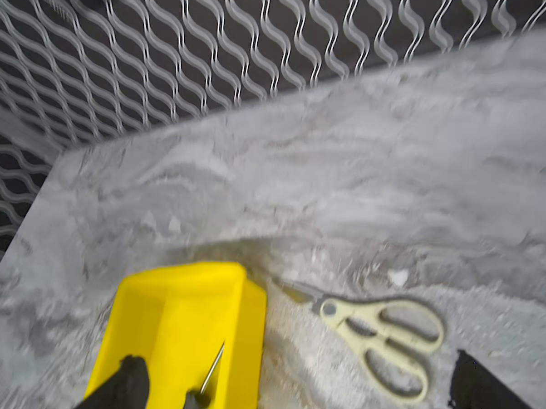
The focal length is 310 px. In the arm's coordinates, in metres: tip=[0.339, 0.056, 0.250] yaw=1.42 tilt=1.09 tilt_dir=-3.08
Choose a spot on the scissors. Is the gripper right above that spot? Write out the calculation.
Scissors: pixel (330, 306)
Going straight down, the gripper lands at: (396, 399)
Gap right in the picture ~ -0.055 m
Gap up in the picture ~ 0.082 m
Picture right, in the arm's axes = (cos(yaw), sin(yaw)) = (cos(1.42), sin(1.42)) = (0.150, 0.989)
Picture up, in the arm's axes = (-sin(yaw), cos(yaw)) = (-0.989, 0.150)
Move = gap right * picture right + gap up * picture up = -0.055 * (0.150, 0.989) + 0.082 * (-0.989, 0.150) = (-0.089, -0.042) m
Target = tip + move = (0.339, 0.056) + (-0.089, -0.042) = (0.250, 0.014) m
Distance to move = sqrt((-0.089)**2 + (-0.042)**2) = 0.098 m
Lined up (within 0.02 m)? 0.098 >= 0.02, so no
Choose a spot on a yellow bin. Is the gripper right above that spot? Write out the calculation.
Yellow bin: pixel (188, 308)
Going straight down, the gripper lands at: (396, 399)
Gap right in the picture ~ -0.256 m
Gap up in the picture ~ 0.104 m
Picture right, in the arm's axes = (cos(yaw), sin(yaw)) = (cos(1.42), sin(1.42)) = (0.150, 0.989)
Picture up, in the arm's axes = (-sin(yaw), cos(yaw)) = (-0.989, 0.150)
Move = gap right * picture right + gap up * picture up = -0.256 * (0.150, 0.989) + 0.104 * (-0.989, 0.150) = (-0.141, -0.238) m
Target = tip + move = (0.339, 0.056) + (-0.141, -0.238) = (0.198, -0.182) m
Distance to move = sqrt((-0.141)**2 + (-0.238)**2) = 0.277 m
Lined up (within 0.02 m)? 0.277 >= 0.02, so no
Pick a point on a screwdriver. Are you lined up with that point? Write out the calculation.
Screwdriver: pixel (200, 399)
Going straight down, the gripper lands at: (396, 399)
Gap right in the picture ~ -0.207 m
Gap up in the picture ~ 0.004 m
Picture right, in the arm's axes = (cos(yaw), sin(yaw)) = (cos(1.42), sin(1.42)) = (0.150, 0.989)
Picture up, in the arm's axes = (-sin(yaw), cos(yaw)) = (-0.989, 0.150)
Move = gap right * picture right + gap up * picture up = -0.207 * (0.150, 0.989) + 0.004 * (-0.989, 0.150) = (-0.035, -0.204) m
Target = tip + move = (0.339, 0.056) + (-0.035, -0.204) = (0.304, -0.148) m
Distance to move = sqrt((-0.035)**2 + (-0.204)**2) = 0.207 m
Lined up (within 0.02 m)? 0.207 >= 0.02, so no
